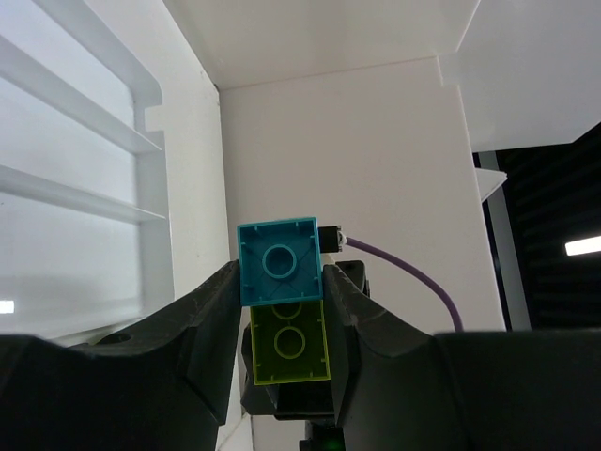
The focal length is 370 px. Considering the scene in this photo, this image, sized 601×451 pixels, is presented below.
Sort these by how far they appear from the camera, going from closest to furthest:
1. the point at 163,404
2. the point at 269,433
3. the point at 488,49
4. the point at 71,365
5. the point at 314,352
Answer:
the point at 71,365
the point at 163,404
the point at 314,352
the point at 269,433
the point at 488,49

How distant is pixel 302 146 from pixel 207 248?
34.0 cm

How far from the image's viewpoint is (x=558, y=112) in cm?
113.5

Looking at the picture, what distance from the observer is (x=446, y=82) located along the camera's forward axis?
35.17 inches

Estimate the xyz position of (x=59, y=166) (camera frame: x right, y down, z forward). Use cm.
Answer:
(-19.7, -5.2, 29.5)

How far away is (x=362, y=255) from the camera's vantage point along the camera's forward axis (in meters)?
0.781

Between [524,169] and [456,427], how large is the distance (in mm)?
4264

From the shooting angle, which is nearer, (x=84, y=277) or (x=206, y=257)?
(x=84, y=277)

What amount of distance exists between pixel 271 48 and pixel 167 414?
781mm

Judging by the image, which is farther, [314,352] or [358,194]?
[358,194]

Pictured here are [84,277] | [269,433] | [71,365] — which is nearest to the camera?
[71,365]

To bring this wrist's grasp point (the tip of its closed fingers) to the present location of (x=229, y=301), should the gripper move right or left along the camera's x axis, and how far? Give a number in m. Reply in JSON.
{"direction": "left", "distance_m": 0.017}

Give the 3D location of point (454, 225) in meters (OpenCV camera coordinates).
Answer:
(0.322, -0.010, 0.778)

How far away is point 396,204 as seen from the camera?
791mm

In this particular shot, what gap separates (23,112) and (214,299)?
0.265 meters

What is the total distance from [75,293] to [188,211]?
0.914ft

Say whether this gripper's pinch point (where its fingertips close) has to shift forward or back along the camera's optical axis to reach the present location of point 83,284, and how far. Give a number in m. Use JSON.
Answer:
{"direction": "forward", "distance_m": 0.158}

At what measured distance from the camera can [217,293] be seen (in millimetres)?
106

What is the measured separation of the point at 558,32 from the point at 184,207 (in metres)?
0.856

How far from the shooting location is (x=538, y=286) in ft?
12.044

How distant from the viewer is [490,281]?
0.757 metres

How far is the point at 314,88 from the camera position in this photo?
84.5 cm

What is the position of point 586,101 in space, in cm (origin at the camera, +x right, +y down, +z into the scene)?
(84.8, -38.7, 108.4)

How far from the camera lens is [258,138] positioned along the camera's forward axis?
83.8 centimetres

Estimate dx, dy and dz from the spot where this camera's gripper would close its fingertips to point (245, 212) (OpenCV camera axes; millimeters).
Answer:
(-120, -56, 663)

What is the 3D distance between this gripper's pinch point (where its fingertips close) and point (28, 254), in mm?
214

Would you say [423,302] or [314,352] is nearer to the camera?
[314,352]
